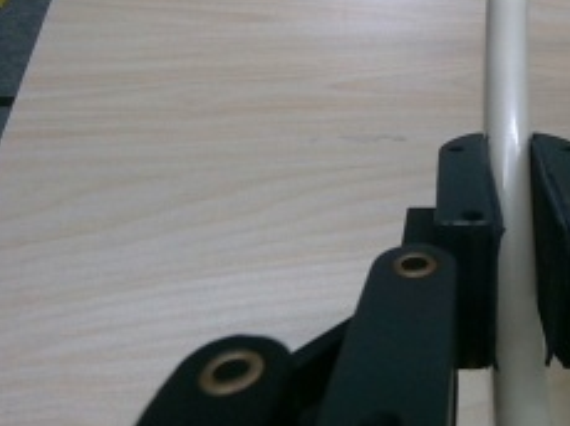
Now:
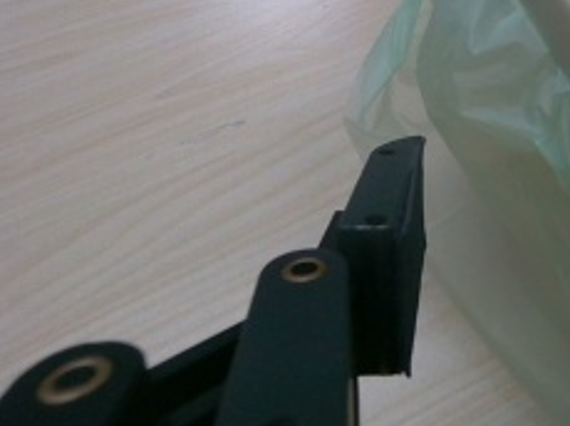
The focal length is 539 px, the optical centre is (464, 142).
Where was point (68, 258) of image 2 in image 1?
[223, 207]
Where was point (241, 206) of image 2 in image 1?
[384, 217]
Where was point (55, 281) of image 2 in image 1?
[208, 223]
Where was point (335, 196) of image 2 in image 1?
hidden
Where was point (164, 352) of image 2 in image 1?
[285, 328]
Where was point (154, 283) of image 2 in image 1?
[292, 260]
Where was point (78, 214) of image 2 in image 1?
[241, 169]
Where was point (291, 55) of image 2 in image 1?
[460, 92]
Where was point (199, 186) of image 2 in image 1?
[351, 184]
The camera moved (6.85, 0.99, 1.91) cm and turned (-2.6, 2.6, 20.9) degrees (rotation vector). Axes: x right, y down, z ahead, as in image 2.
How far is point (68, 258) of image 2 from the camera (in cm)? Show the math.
Same point in image 1: (223, 207)
Lens distortion: small
Without the rotation = (223, 207) rotated by (2.6, -2.6, -20.9) degrees = (231, 271)
Parallax in x = 231 - 68 = 163 px
Pixels from centre = 231 - 464 = -233 px
Depth = (focal length * move right - pixels from centre * move ahead) / parallax = (539 * 6.85 - (-233) * 1.91) / 163 = (3692.15 - (-445.03)) / 163 = 4137.18 / 163 = 25.4 cm
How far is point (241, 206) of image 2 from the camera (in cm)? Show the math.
Same point in image 1: (384, 217)
Lens distortion: small
Without the rotation = (384, 217) rotated by (2.6, -2.6, -20.9) degrees = (388, 221)
Parallax in x = 388 - 241 = 147 px
Pixels from centre = 388 - 464 = -76 px
Depth = (focal length * move right - pixels from centre * move ahead) / parallax = (539 * 6.85 - (-76) * 1.91) / 147 = (3692.15 - (-145.16)) / 147 = 3837.31 / 147 = 26.1 cm
